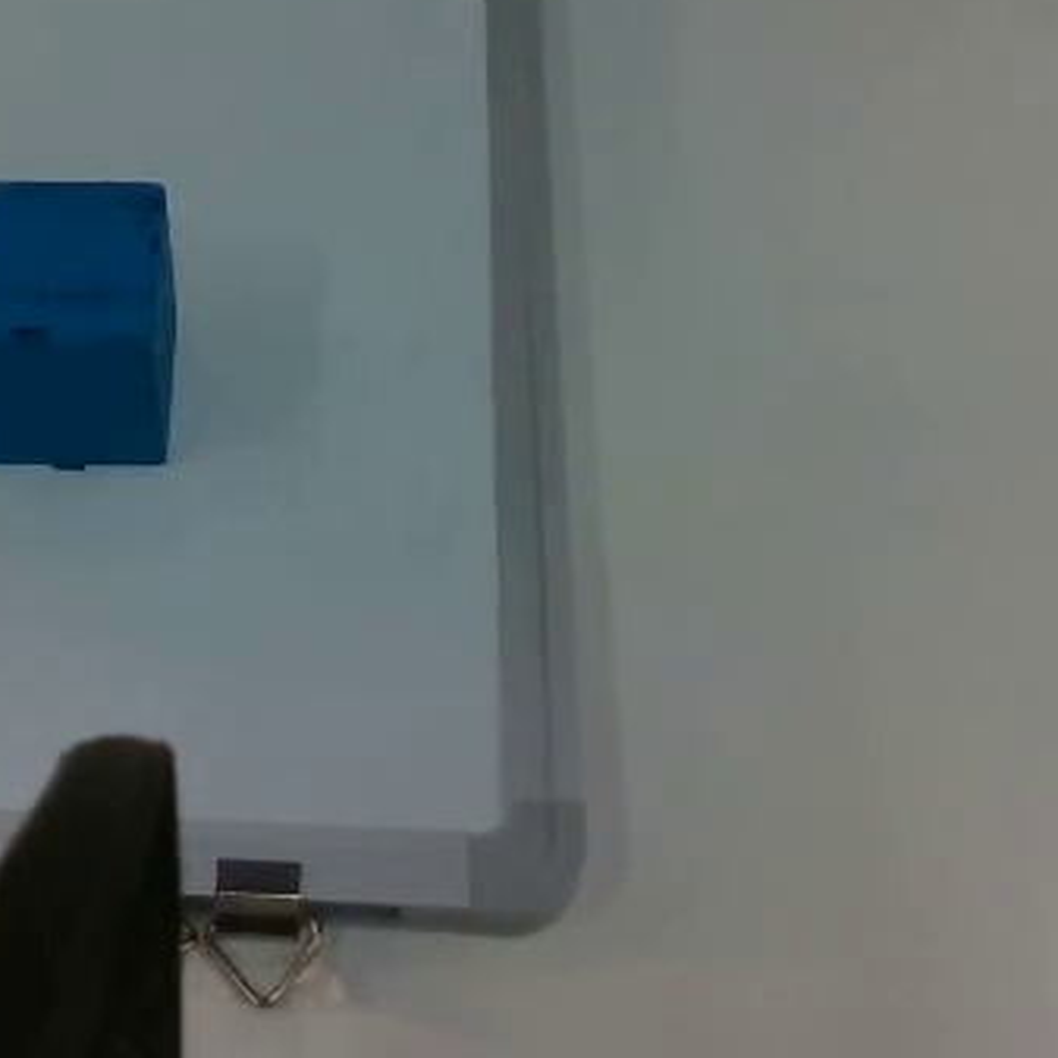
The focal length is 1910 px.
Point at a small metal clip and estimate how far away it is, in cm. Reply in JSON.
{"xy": [262, 933], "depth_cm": 39.2}
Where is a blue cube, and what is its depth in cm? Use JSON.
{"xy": [64, 328], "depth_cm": 42.2}
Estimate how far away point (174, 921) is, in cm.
11.1
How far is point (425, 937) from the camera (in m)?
0.39
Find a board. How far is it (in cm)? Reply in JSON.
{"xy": [510, 180], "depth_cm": 52.4}
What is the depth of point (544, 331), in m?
0.49
